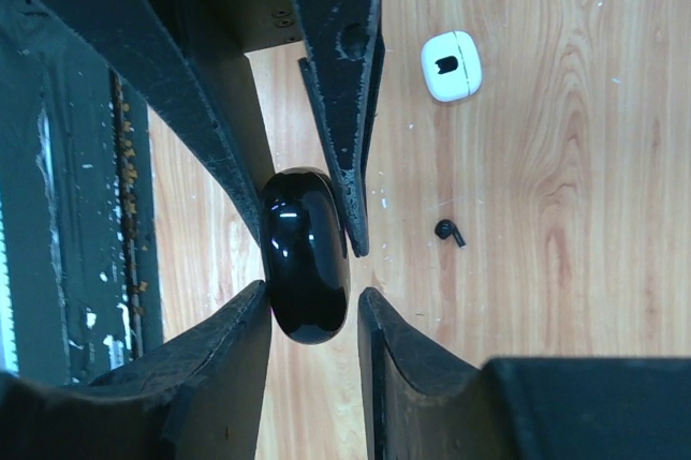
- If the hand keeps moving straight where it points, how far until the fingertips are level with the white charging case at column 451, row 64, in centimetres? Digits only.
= 26.5
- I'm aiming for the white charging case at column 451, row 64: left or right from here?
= right
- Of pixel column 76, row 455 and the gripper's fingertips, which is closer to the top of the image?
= the gripper's fingertips
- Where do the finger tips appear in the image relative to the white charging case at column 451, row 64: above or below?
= below
